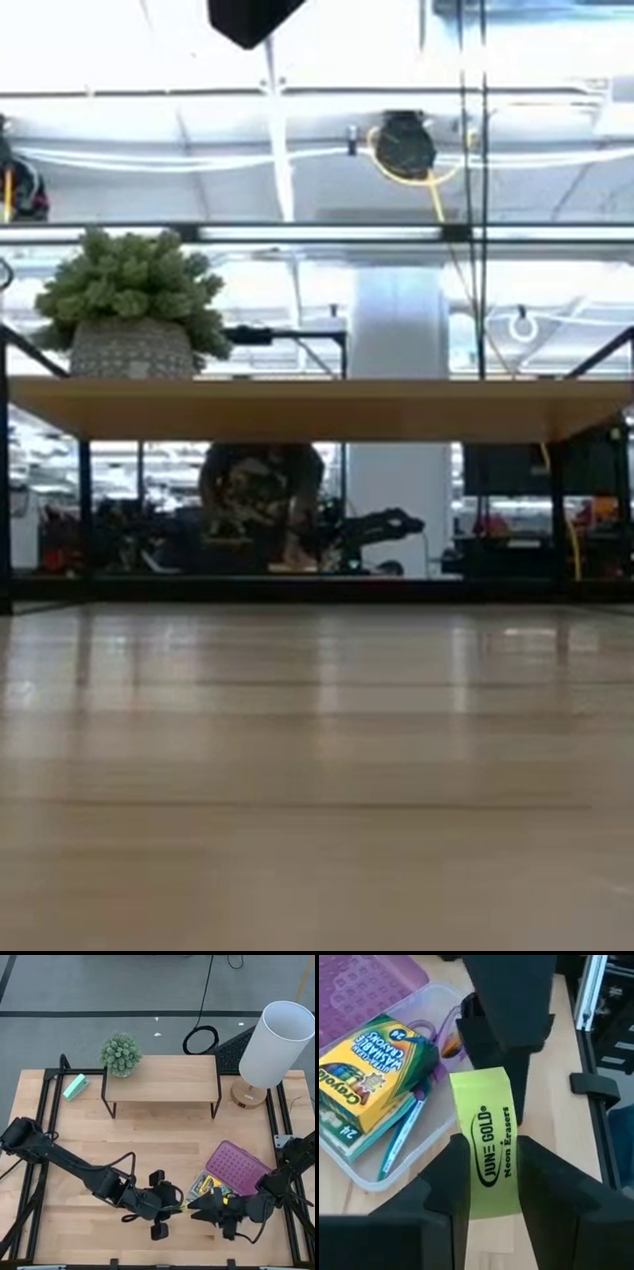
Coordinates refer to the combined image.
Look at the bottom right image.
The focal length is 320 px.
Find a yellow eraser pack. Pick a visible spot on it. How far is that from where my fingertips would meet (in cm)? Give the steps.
Where the fingertips would meet: at (494, 1151), depth ≈ 11.0 cm
Yellow eraser pack: at (486, 1142), depth ≈ 10.4 cm
Forward = object depth − fingertip depth = 10.4 − 11.0 = -0.6 cm
Right of the fingertips ≈ -0.3 cm
Down from the fingertips ≈ -0.4 cm
Distance = √(forward² + right² + down²) = √((-0.6)² + (-0.3)² + (-0.4)²) = 0.8 cm
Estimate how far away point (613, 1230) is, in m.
0.048
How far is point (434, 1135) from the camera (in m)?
0.265
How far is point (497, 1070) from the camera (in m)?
0.109
